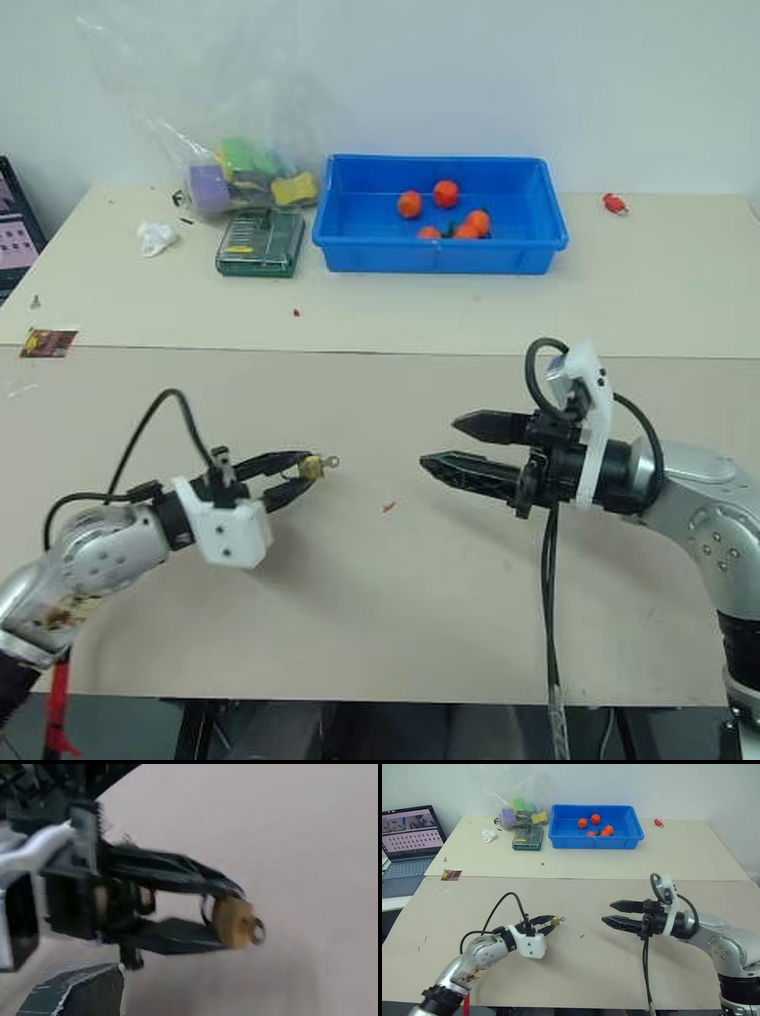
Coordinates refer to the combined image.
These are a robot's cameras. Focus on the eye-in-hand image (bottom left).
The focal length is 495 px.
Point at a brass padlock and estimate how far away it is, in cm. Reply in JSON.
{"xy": [235, 922], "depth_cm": 25.6}
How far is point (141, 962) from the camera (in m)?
0.28
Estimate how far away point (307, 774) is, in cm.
43.5
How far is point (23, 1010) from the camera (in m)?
0.07
